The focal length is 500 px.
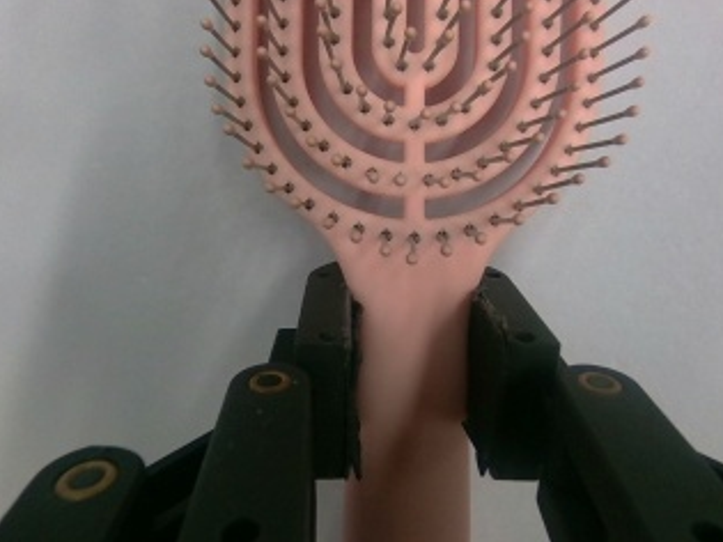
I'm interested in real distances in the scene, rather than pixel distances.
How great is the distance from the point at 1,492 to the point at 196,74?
0.359 feet

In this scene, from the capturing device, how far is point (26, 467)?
118 mm

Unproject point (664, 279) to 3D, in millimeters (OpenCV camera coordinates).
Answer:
(65, 2, 107)

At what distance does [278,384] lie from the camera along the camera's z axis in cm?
6.9

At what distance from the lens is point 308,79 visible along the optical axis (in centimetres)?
7.7

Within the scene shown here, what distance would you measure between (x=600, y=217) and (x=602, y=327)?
24 millimetres

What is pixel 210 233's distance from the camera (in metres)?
0.11

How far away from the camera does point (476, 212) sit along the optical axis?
0.07m

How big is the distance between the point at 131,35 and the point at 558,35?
0.273ft

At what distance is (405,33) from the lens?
7.4 centimetres

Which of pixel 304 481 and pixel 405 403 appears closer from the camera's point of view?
pixel 304 481

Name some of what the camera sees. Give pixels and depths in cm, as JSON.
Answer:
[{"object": "handle", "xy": [414, 375], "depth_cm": 7.9}]

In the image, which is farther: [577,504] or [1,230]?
[1,230]

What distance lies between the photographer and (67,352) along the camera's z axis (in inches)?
4.43

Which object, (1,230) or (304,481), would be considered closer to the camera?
(304,481)

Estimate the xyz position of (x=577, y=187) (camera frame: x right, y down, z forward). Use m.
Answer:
(0.045, -0.018, 0.104)

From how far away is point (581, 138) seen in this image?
0.250 feet
